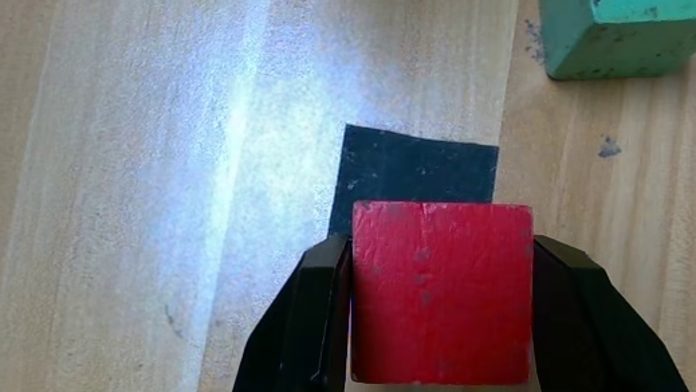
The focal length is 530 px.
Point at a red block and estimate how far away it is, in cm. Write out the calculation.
Location: (443, 271)
Edge pixels: (440, 382), (443, 203)
Apparent span = sqrt((443 - 440)^2 + (382 - 203)^2) = 179 px
True span ≈ 4.0 cm
Depth = focal length * true span / apparent span = 530 * 4.0 / 179 = 11.8 cm
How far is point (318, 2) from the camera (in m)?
0.174
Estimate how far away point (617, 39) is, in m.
0.143
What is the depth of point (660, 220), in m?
0.166
